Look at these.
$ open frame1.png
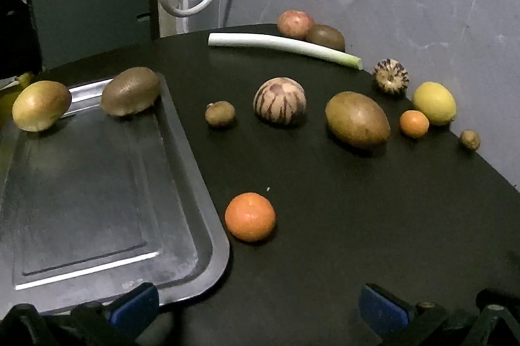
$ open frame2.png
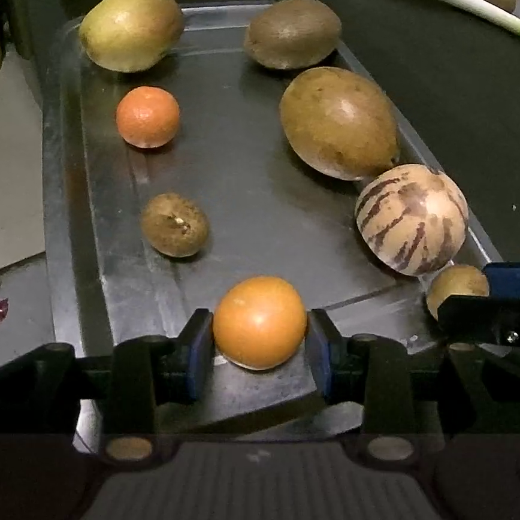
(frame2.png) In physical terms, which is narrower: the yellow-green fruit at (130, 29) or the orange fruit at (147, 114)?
orange fruit
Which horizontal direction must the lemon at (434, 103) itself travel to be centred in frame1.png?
left
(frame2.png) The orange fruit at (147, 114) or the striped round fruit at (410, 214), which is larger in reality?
striped round fruit
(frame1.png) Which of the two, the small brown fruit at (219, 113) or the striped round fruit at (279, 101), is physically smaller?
small brown fruit
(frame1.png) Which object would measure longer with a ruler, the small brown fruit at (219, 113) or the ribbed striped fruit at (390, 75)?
ribbed striped fruit
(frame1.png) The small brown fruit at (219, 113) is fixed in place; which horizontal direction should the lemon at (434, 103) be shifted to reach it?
left
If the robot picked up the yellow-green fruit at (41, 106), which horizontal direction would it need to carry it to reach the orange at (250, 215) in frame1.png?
right
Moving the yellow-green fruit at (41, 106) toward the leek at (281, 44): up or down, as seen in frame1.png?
up
